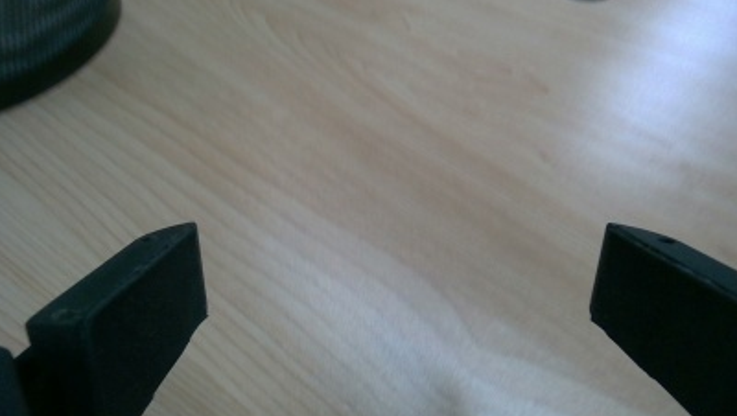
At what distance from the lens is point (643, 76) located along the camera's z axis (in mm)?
256

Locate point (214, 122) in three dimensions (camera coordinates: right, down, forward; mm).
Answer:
(-86, -48, 222)

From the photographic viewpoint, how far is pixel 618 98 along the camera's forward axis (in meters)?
0.244

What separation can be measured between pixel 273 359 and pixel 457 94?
178 millimetres

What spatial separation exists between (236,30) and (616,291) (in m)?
0.269

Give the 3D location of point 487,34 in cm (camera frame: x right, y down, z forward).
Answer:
(8.1, -11.8, 27.5)

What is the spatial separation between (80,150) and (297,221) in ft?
0.416

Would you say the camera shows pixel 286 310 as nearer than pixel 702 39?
Yes

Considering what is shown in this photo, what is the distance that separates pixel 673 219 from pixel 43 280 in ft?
0.966

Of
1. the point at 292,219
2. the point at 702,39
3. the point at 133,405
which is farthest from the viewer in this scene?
the point at 702,39

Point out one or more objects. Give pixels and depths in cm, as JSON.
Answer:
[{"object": "bin", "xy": [35, 48], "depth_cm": 21.7}]

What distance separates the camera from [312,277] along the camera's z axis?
6.94 inches

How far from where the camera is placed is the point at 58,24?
0.730 ft

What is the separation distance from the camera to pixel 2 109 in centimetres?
22.1

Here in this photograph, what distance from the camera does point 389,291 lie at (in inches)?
6.84

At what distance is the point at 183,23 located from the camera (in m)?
0.271

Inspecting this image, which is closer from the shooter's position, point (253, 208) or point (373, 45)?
point (253, 208)

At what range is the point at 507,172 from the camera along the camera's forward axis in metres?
0.211
